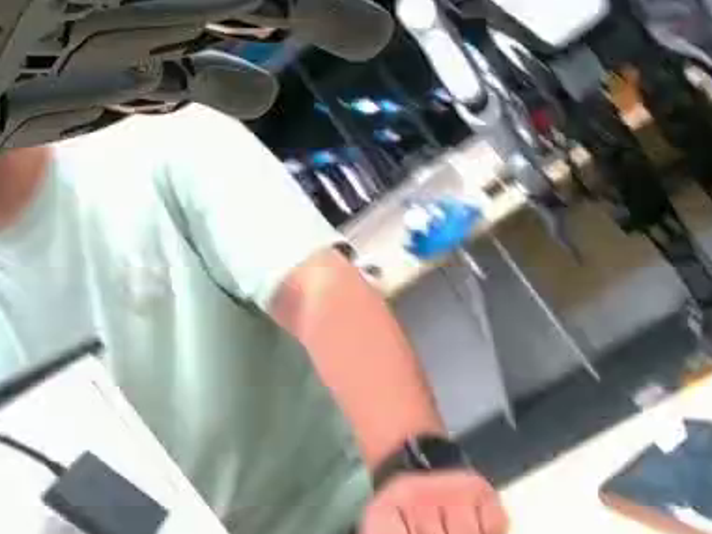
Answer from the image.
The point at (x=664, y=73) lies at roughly 69.0 in from the camera.
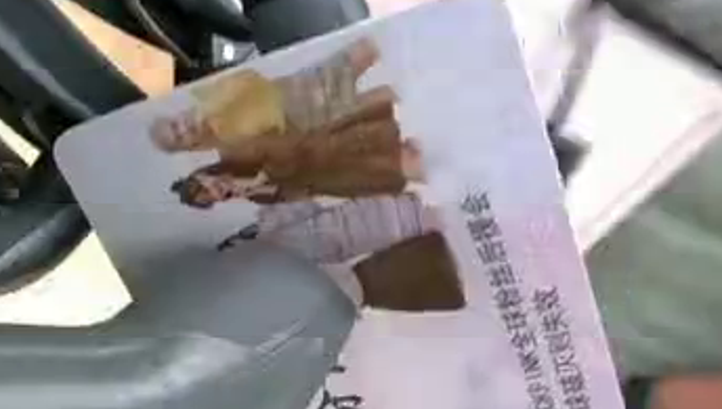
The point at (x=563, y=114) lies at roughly 19.2 in from the camera.
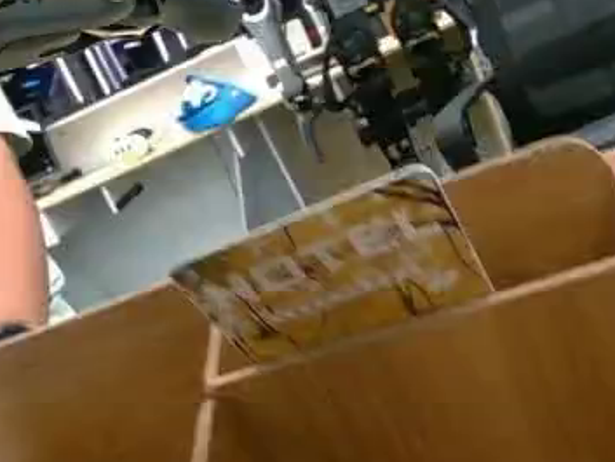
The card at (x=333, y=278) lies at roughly 5.6 in from the camera.
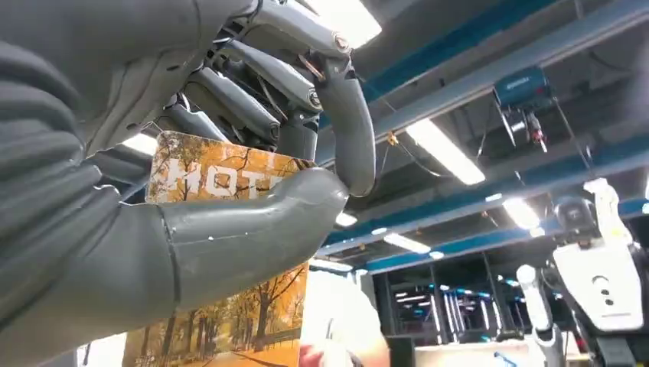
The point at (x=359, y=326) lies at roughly 27.1 in from the camera.
